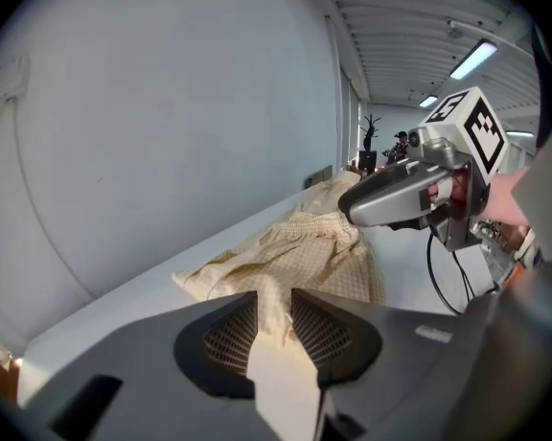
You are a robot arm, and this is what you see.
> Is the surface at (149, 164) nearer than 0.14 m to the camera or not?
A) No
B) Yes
A) No
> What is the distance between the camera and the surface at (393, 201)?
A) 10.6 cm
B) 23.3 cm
A) 10.6 cm
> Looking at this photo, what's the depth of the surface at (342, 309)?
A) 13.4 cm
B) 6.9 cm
B) 6.9 cm
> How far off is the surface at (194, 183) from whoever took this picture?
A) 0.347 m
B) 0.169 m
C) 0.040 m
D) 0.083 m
A) 0.347 m
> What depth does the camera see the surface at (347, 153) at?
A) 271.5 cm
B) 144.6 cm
A) 271.5 cm
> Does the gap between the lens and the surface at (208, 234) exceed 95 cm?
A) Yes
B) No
B) No
